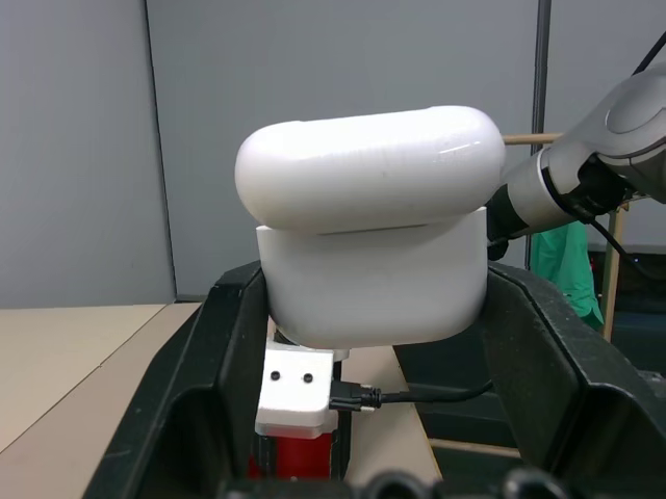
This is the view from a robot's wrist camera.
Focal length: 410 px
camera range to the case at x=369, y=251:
9 centimetres
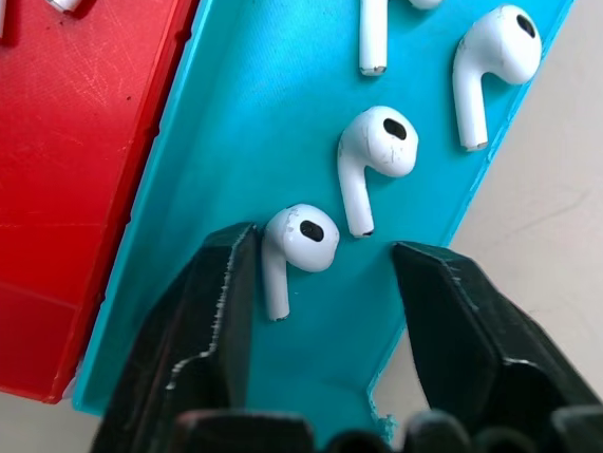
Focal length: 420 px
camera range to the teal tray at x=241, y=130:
10 centimetres
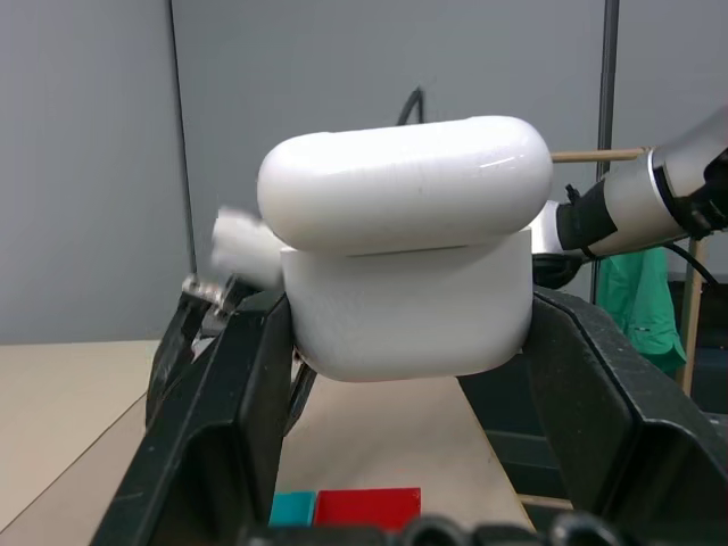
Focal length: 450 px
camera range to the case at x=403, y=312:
9 centimetres
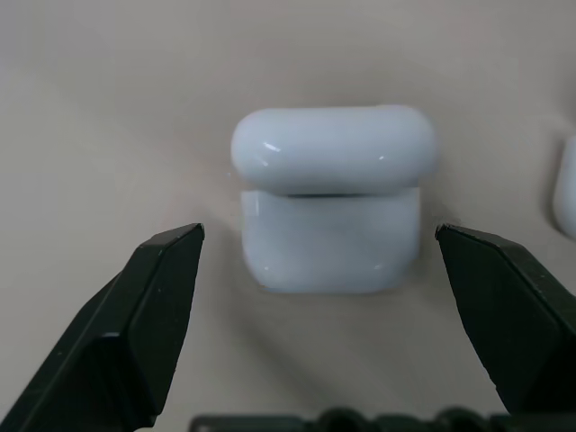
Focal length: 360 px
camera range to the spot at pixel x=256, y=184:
8 centimetres
